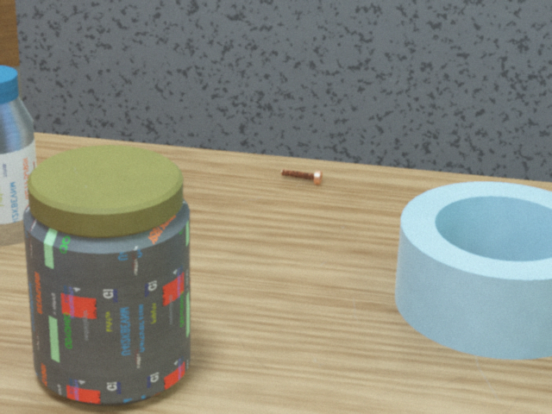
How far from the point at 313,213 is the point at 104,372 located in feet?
0.79

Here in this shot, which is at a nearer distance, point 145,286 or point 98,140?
point 145,286

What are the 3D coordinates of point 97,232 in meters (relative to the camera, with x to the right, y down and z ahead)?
(-0.079, 0.011, 0.554)

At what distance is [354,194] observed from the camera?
2.666 feet

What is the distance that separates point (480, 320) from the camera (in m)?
0.64

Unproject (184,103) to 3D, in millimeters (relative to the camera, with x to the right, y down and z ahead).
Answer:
(-91, -102, 1229)

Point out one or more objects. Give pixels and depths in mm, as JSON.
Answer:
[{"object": "bolt", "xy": [304, 175], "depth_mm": 823}, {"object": "jar", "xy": [108, 273], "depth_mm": 560}]

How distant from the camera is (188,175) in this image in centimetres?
83.2

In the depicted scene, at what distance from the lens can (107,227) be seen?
21.76 inches

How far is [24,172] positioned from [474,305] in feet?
0.90

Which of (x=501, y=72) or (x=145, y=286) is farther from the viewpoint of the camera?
(x=501, y=72)

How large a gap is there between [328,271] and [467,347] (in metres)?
0.11

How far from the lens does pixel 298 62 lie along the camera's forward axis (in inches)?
46.81

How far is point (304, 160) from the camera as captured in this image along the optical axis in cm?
85.7

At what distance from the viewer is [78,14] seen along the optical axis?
120.6 centimetres

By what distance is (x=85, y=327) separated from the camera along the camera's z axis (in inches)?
22.57

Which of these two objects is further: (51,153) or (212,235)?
(51,153)

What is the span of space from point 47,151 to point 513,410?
15.68 inches
